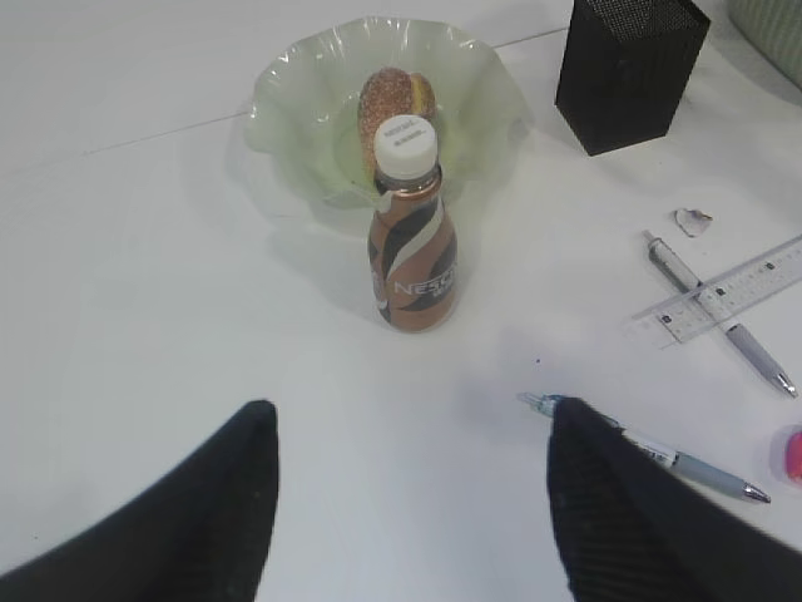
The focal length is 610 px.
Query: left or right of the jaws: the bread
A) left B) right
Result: A
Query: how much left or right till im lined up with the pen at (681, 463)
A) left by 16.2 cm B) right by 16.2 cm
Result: B
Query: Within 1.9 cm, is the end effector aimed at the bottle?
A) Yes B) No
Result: B
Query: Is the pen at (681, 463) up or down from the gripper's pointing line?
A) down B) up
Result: A
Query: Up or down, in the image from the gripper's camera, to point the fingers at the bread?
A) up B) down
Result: A
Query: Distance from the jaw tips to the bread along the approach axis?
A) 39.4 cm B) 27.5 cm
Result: A
